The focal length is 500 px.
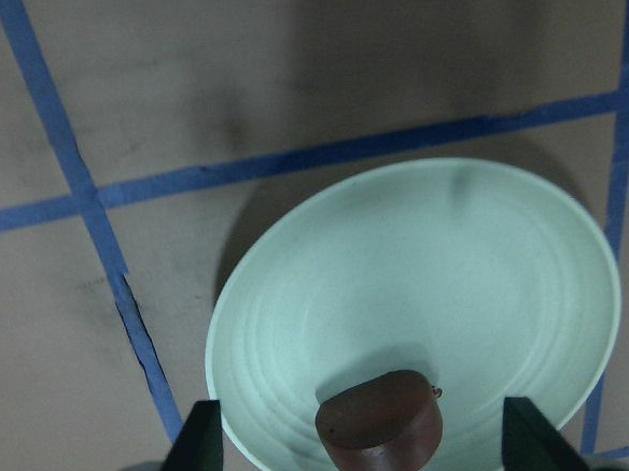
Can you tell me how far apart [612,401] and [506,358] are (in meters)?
0.092

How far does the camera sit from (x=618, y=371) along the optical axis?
0.299 metres

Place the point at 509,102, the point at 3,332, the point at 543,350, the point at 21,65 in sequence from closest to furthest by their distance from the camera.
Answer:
the point at 21,65 → the point at 509,102 → the point at 3,332 → the point at 543,350

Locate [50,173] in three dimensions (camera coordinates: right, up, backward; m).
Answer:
(-0.115, 0.027, -0.217)

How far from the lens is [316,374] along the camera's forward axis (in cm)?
26.9

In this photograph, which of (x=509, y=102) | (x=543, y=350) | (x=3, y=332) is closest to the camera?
(x=509, y=102)

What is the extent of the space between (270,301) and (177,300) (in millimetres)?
46

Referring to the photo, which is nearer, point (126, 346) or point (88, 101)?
point (88, 101)

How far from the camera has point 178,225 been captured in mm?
232

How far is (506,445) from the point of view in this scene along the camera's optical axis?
14.4cm

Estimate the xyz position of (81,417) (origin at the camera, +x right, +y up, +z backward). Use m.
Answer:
(-0.125, -0.098, -0.270)

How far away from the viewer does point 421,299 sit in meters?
0.259

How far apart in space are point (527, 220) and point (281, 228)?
0.114m

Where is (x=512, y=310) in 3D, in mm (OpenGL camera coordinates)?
(106, -40, -265)

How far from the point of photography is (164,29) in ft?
0.656

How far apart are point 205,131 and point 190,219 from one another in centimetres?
4.2

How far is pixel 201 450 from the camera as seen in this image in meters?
0.124

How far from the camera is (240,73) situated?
20.9 cm

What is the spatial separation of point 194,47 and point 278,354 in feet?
0.501

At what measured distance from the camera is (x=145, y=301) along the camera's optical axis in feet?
0.808

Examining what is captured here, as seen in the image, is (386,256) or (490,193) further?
(386,256)

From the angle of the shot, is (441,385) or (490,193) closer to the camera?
(490,193)

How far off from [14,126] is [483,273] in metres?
0.226
